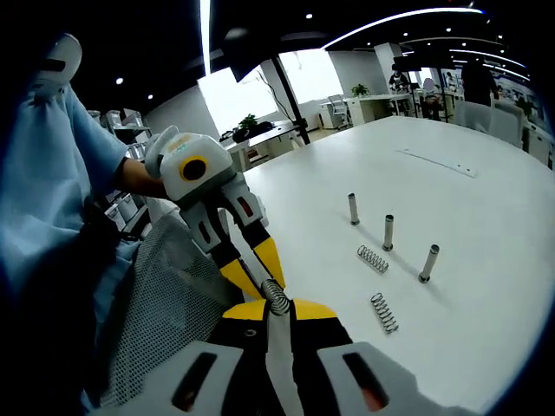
Q1. Need to know if the spot at column 186, row 240 is further from the camera than the spot at column 428, row 280.
[A] Yes
[B] No
A1. [A]

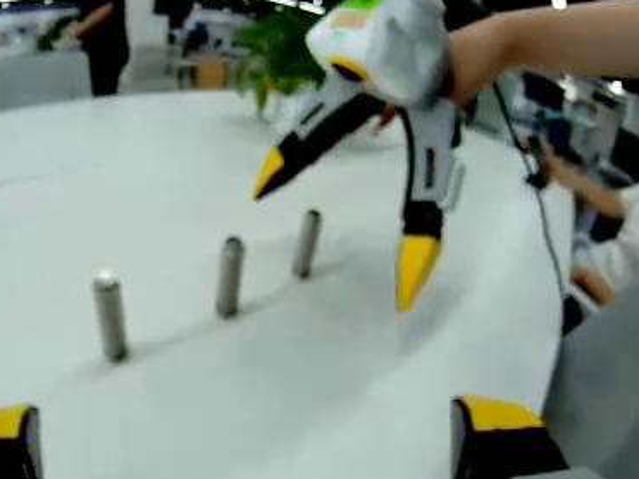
Q2. Need to know if the spot at column 159, row 169 is further from the camera than the spot at column 274, row 85.
[A] No
[B] Yes
A2. [A]

